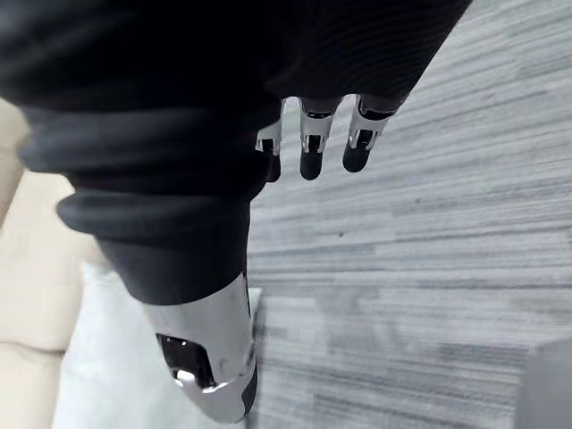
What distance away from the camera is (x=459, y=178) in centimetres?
54.6

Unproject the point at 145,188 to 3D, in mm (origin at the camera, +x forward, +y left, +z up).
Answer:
(52, 26, 7)

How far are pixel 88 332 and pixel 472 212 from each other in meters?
0.739

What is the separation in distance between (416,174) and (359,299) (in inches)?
11.84

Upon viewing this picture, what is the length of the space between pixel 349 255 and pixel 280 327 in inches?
9.46

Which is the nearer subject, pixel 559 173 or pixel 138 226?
pixel 138 226

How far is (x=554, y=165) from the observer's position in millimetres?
470

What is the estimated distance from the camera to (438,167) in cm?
57.4

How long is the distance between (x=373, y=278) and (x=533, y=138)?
0.398 meters

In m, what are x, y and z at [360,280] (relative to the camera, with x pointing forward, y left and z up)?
(0.585, -0.178, -0.121)

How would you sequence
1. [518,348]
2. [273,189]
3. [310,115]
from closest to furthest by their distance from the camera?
[310,115]
[518,348]
[273,189]

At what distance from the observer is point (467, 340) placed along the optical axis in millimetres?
458

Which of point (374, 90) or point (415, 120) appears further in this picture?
point (415, 120)

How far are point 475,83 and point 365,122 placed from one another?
0.646 meters

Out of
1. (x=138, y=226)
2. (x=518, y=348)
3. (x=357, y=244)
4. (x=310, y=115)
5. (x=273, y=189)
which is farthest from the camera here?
(x=273, y=189)

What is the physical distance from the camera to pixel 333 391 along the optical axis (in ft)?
1.779

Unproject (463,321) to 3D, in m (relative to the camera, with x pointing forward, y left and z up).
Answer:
(0.470, -0.324, -0.170)

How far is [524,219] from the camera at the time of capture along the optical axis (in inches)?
18.55

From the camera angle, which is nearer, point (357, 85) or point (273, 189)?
point (357, 85)

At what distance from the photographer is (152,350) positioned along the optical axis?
485 mm

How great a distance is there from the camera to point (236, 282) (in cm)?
7.0

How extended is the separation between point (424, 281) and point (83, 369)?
628mm

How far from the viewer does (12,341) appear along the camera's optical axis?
57.1cm
